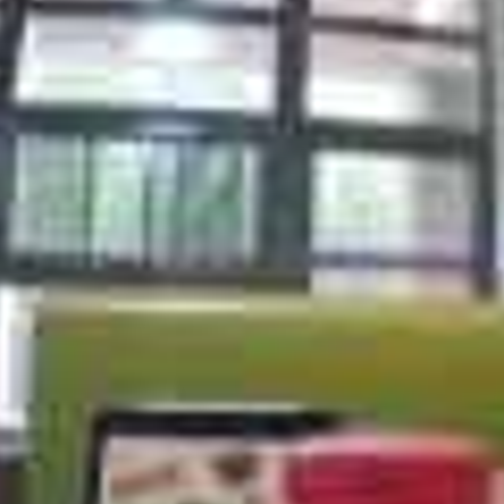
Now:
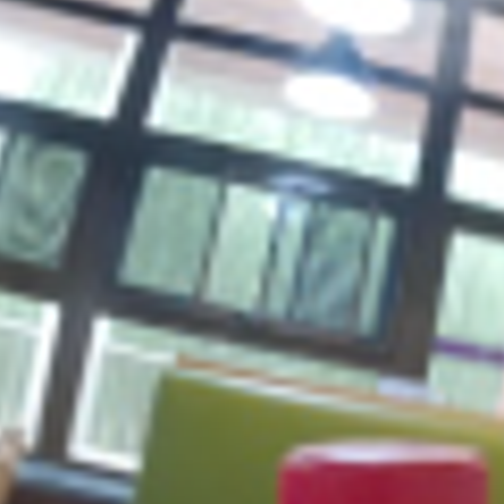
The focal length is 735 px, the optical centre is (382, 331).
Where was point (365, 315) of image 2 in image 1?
[244, 241]
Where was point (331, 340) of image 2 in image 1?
[216, 270]
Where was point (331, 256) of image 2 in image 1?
[205, 192]
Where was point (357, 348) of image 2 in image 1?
[240, 274]
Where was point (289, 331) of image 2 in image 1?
[175, 269]
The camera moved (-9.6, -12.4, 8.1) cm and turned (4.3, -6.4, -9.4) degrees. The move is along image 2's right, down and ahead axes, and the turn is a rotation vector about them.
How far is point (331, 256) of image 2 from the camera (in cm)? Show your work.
In image 1: (205, 192)
Lens distortion: too large to triangulate
Depth by eye ≈ 289.0 cm
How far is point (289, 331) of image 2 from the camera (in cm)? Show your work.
In image 1: (175, 269)
Lens distortion: too large to triangulate
Depth by eye ≈ 282.4 cm
